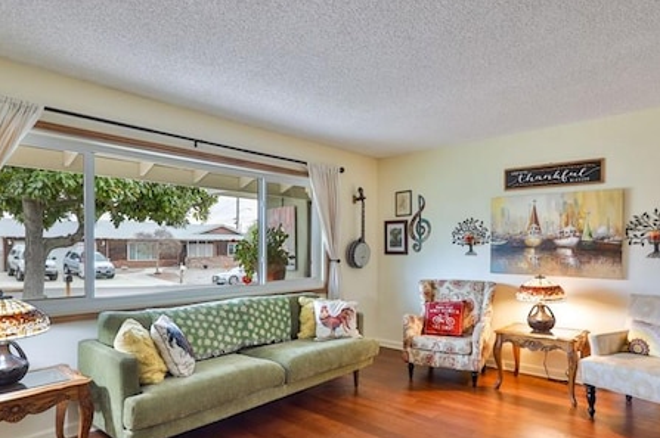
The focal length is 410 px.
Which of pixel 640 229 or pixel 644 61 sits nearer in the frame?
pixel 644 61

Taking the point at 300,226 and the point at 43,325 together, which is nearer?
the point at 43,325

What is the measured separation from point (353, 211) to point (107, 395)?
332 centimetres

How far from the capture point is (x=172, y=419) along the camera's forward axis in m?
2.44

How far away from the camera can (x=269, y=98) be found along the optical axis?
3393mm

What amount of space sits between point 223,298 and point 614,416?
11.1ft

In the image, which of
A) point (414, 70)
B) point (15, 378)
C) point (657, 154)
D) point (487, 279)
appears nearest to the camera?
point (15, 378)

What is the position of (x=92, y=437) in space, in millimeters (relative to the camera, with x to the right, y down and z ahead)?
(-1607, 1498, 2841)

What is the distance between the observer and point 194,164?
3829 mm

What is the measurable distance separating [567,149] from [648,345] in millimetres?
1915

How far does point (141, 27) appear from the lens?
2.40 meters

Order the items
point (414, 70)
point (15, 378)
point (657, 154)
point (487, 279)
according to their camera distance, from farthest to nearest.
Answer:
point (487, 279) → point (657, 154) → point (414, 70) → point (15, 378)

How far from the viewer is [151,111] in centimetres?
353

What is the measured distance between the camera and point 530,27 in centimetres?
222

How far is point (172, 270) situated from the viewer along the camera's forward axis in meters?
3.72

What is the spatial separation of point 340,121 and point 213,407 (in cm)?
264

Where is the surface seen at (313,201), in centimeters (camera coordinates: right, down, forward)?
(-16, -19, 472)

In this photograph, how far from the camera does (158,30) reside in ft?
7.95

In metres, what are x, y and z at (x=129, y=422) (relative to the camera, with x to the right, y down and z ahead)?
(-1.11, 1.14, 2.31)

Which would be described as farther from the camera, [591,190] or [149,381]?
[591,190]

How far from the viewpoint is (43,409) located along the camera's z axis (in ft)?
7.52

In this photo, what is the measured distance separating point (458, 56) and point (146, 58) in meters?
1.95

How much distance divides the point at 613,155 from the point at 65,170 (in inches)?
177
